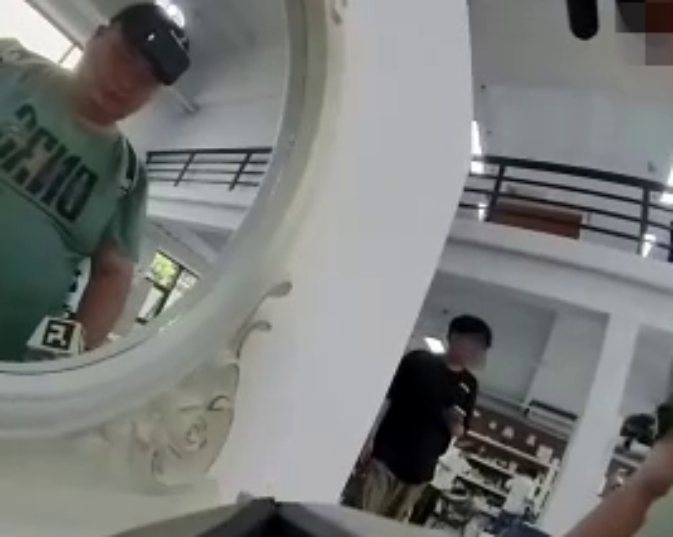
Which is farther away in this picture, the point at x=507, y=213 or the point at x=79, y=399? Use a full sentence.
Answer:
Of the two, the point at x=507, y=213 and the point at x=79, y=399, the farther is the point at x=507, y=213.
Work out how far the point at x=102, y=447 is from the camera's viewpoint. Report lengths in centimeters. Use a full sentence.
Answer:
The point at x=102, y=447 appears at a camera distance of 31.1 centimetres.
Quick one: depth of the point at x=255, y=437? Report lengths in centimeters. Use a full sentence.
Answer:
The point at x=255, y=437 lies at roughly 53.7 centimetres from the camera.
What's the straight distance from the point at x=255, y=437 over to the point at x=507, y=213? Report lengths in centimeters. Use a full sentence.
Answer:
From the point at x=255, y=437 to the point at x=507, y=213 it is 361.7 centimetres.
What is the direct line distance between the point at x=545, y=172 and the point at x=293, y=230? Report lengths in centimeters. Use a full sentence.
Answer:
Between the point at x=545, y=172 and the point at x=293, y=230, the distance is 396.3 centimetres.
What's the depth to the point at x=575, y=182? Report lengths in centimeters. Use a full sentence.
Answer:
From the look of it, the point at x=575, y=182 is 358.7 centimetres from the camera.
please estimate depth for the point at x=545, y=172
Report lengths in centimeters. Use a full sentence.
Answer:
Along the camera's viewing axis, the point at x=545, y=172 is 369.6 centimetres out.
